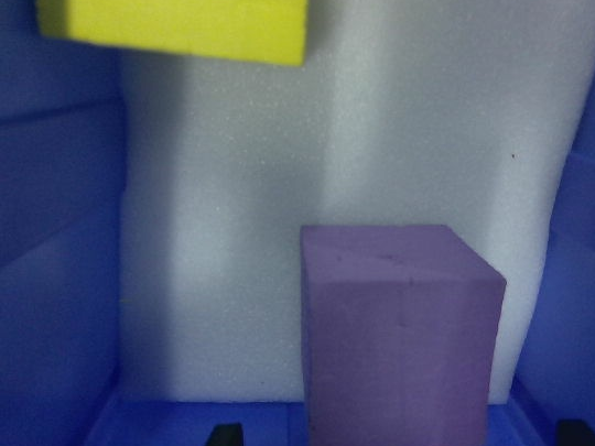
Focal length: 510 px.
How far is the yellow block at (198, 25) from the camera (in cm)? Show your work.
True size ≈ 6.2 cm
Opposite edges: (40, 25), (304, 25)
Size in the image = 304 - 40 = 264 px
Distance from the camera = focal length × true size / size in the image = 510 × 6.2 / 264 = 12.0 cm
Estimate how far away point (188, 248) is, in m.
0.198
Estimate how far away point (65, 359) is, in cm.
15.8
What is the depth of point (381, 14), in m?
0.182
